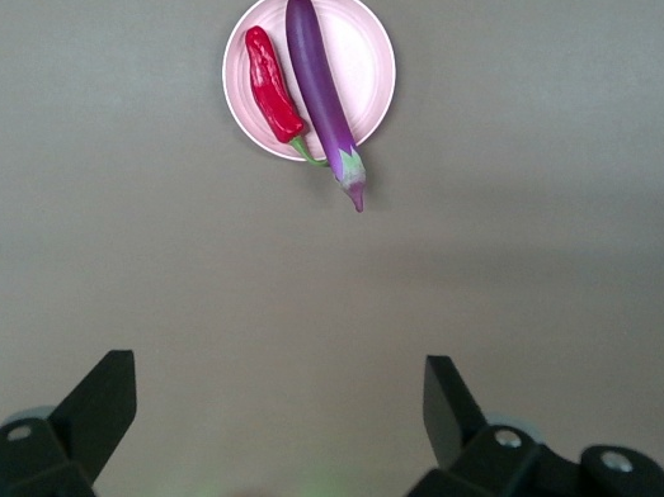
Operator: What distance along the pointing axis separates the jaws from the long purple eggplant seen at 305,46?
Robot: The forward distance from the fingertips along the tool axis to the long purple eggplant seen at 305,46 is 396 mm.
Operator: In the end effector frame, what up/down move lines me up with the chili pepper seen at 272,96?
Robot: According to the wrist camera, the chili pepper seen at 272,96 sits relative to the claw's center line at 142 mm up.
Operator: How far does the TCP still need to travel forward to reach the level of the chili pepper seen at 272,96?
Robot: The fingertips would draw even with the chili pepper seen at 272,96 after a forward move of 408 mm.
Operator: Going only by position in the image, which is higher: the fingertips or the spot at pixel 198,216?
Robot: The spot at pixel 198,216 is higher in the image.
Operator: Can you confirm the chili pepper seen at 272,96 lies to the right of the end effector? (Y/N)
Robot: N
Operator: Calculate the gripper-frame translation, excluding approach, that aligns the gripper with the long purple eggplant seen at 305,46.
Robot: To line the gripper up with the long purple eggplant seen at 305,46, it should move 3 mm to the right and 196 mm up.
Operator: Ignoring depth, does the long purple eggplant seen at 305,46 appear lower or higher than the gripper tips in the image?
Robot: In the image, the long purple eggplant seen at 305,46 appears higher than the gripper tips.
